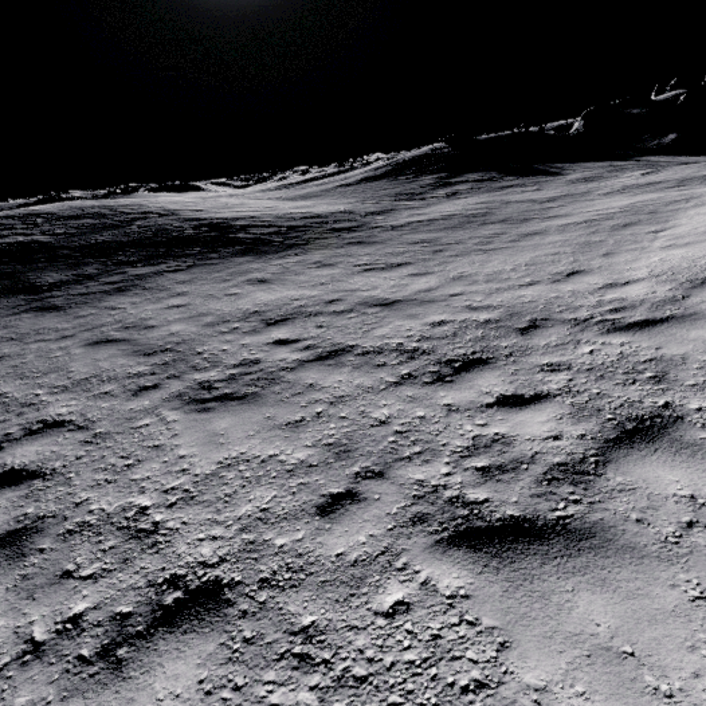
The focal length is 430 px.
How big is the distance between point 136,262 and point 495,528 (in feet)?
48.8

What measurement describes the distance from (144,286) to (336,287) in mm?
6027

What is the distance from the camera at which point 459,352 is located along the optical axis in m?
6.15

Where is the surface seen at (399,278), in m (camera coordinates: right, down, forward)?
(1.06, -1.77, 10.01)

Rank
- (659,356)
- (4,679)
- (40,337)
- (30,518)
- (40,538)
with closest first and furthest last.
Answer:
1. (4,679)
2. (40,538)
3. (30,518)
4. (659,356)
5. (40,337)

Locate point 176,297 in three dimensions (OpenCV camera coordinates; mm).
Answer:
(-4547, -1458, 10848)

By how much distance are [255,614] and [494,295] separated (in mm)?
6570

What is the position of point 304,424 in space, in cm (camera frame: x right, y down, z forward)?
(-58, 82, 504)

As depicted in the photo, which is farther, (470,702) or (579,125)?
(579,125)

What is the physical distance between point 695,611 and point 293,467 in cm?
313

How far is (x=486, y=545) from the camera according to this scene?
3.17m

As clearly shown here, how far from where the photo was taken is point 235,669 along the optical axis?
107 inches

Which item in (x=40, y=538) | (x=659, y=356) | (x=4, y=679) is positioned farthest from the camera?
(x=659, y=356)

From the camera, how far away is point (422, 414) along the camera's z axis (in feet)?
16.0

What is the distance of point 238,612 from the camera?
3.04m

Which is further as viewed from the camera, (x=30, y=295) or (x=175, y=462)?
(x=30, y=295)

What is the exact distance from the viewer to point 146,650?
289 centimetres

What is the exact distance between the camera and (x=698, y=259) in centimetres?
746

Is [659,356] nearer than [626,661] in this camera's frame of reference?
No

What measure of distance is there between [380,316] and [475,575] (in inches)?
215

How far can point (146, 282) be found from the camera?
1244cm

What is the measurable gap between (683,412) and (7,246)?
72.7ft

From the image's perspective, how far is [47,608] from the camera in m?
3.28
